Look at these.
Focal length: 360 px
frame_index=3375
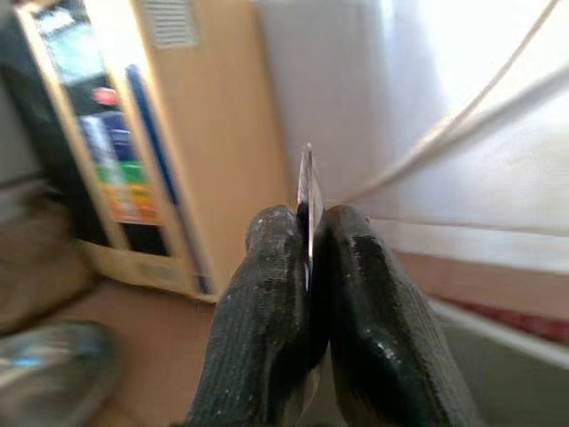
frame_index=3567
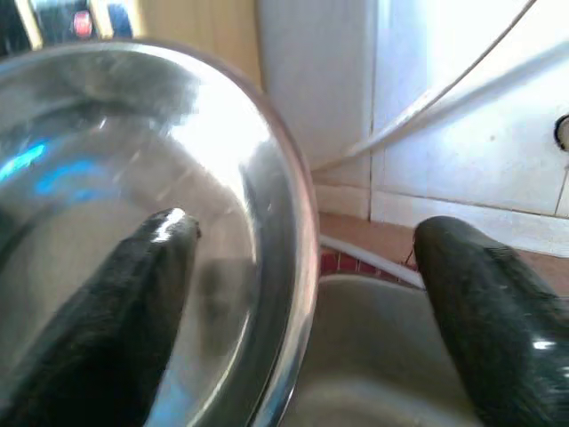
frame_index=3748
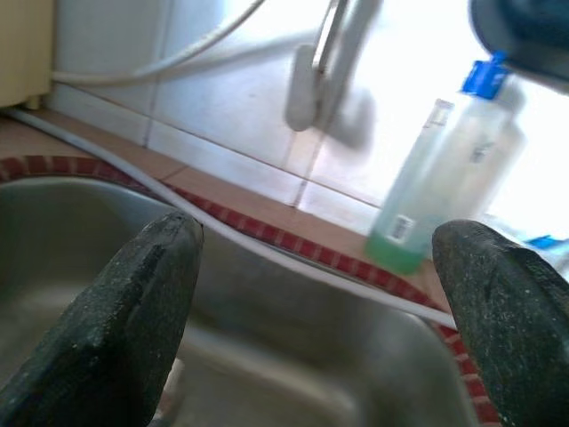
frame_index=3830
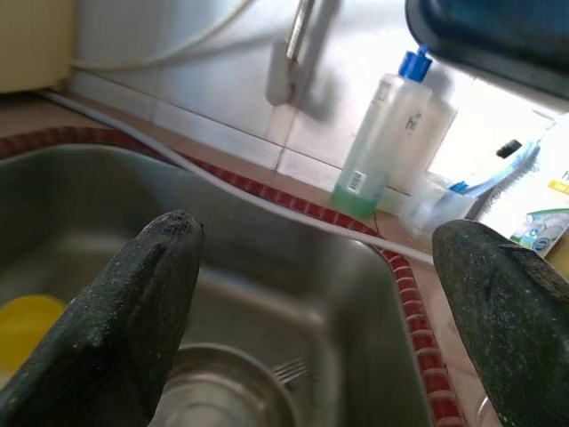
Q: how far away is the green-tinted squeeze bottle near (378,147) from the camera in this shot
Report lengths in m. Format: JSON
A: {"estimate_m": 0.427}
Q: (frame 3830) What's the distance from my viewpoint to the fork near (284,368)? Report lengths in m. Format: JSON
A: {"estimate_m": 0.407}
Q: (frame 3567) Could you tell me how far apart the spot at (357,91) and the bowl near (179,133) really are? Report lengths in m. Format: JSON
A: {"estimate_m": 0.259}
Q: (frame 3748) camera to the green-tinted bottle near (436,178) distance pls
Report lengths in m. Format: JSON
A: {"estimate_m": 0.320}
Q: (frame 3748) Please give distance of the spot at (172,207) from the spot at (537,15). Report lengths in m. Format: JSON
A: {"estimate_m": 0.353}
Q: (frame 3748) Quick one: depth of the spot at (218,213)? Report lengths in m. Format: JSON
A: {"estimate_m": 0.353}
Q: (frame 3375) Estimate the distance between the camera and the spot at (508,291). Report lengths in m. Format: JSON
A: {"estimate_m": 0.302}
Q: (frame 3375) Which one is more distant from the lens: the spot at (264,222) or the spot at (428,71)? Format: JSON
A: {"estimate": "spot at (428,71)"}
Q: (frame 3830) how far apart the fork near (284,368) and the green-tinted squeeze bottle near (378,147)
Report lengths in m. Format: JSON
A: {"estimate_m": 0.284}
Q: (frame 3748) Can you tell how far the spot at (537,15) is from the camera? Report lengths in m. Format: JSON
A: {"estimate_m": 0.279}
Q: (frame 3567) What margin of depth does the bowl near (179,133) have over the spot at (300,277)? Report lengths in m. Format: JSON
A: {"estimate_m": 0.052}
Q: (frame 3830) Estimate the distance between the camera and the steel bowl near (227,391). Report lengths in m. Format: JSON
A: {"estimate_m": 0.365}
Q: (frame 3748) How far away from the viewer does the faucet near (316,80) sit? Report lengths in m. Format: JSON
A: {"estimate_m": 0.317}
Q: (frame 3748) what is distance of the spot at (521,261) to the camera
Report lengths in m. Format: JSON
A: {"estimate_m": 0.072}
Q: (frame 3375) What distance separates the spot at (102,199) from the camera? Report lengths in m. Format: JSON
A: {"estimate_m": 0.344}
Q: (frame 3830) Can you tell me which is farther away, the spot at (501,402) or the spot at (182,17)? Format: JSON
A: {"estimate": "spot at (182,17)"}
